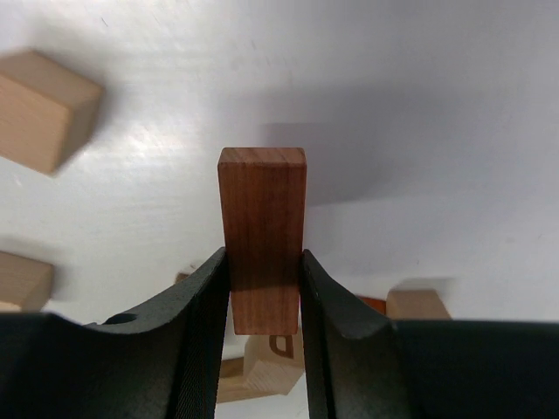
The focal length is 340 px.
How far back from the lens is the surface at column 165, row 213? 17.2 cm
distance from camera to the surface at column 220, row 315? 12.2 cm
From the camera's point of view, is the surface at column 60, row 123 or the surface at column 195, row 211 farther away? the surface at column 195, row 211
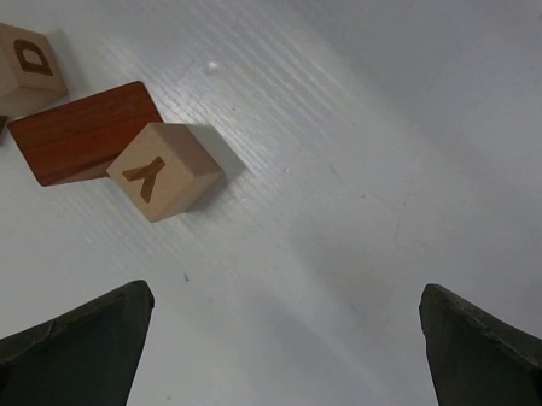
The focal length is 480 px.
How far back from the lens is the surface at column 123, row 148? 21.6 cm
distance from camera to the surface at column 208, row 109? 21.8 cm
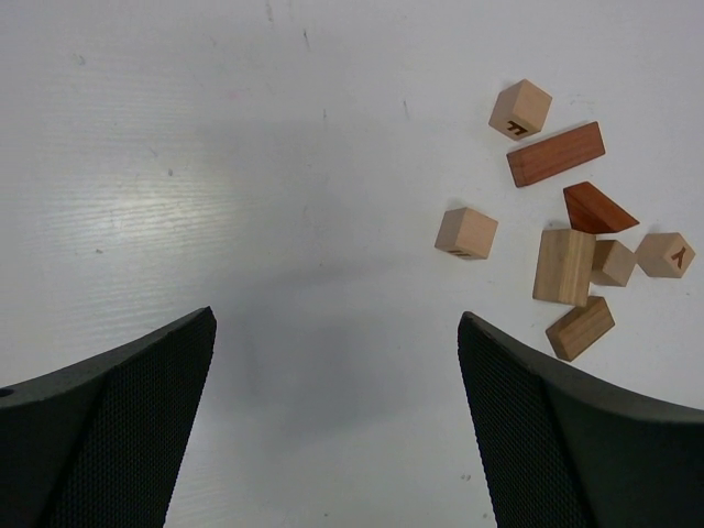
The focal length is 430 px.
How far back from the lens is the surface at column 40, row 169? 25.0 cm
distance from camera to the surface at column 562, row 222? 37.2 cm
